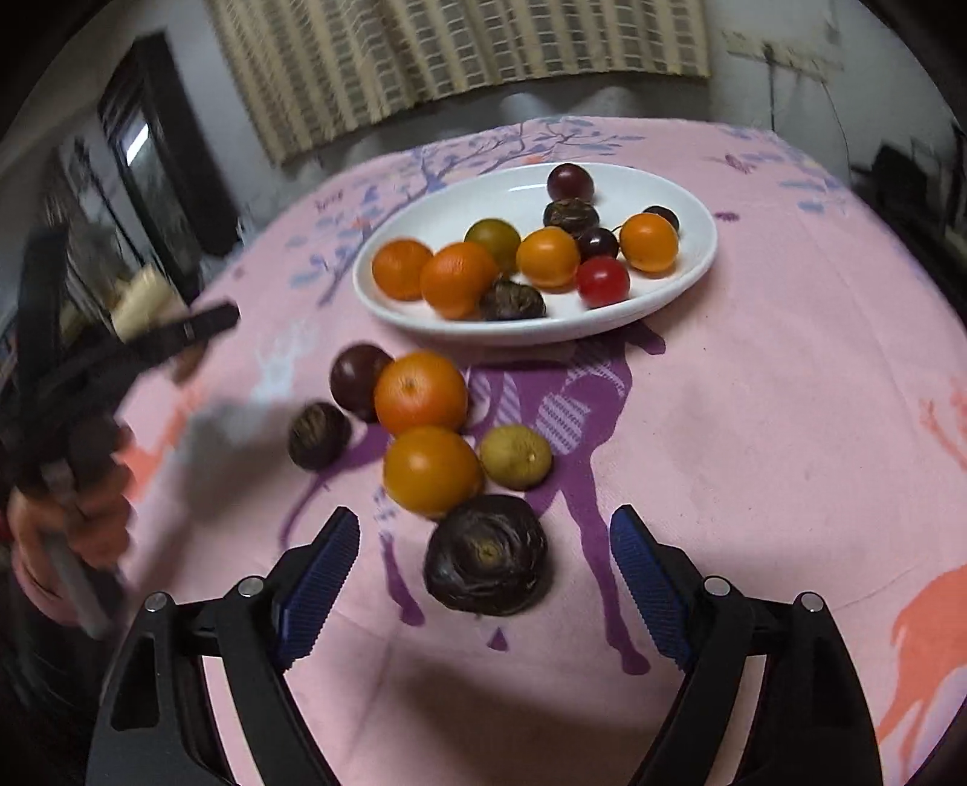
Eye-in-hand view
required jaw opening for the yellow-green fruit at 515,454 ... 0.029 metres
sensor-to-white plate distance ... 0.308 metres
